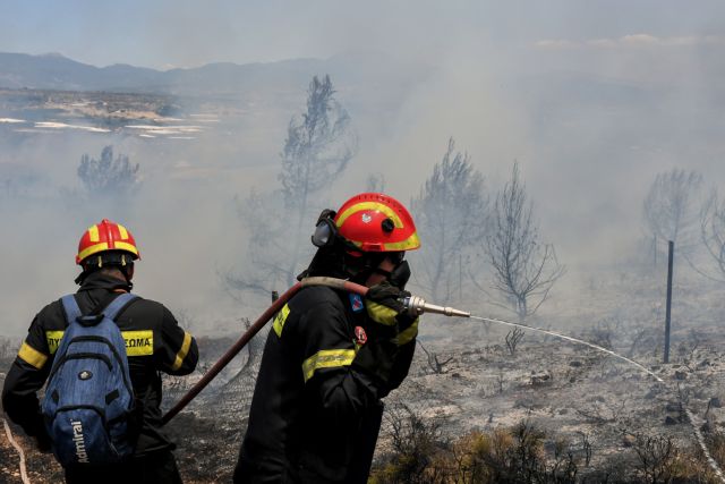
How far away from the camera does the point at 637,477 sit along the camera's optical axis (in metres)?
7.41

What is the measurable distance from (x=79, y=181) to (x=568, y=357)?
169ft

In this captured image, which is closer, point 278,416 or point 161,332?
point 278,416

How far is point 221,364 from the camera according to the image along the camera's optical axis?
3494mm

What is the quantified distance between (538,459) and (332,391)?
570 cm

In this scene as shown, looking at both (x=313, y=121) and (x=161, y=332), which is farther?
(x=313, y=121)

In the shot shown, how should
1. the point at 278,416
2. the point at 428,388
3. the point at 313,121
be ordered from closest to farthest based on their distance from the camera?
the point at 278,416, the point at 428,388, the point at 313,121

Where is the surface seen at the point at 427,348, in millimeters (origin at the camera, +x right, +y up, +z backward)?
(1562, -2553, -20266)

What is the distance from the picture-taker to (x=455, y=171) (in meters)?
32.1

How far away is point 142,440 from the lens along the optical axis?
3.31m

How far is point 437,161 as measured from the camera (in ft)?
163

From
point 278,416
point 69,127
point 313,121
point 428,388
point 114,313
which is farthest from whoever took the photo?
point 69,127

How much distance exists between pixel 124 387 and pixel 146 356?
190mm

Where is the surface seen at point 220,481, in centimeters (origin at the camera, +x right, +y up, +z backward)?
(-131, -220, -779)

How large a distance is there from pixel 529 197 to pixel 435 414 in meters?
38.9

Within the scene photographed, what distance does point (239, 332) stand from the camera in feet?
94.3

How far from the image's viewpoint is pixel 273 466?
268 centimetres

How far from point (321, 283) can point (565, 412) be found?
9.50 m

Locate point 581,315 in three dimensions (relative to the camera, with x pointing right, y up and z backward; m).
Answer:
(7.49, -2.52, -28.89)

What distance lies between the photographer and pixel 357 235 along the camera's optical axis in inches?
112

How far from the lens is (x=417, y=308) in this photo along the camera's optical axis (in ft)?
8.46

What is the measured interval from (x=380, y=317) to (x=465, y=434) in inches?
306
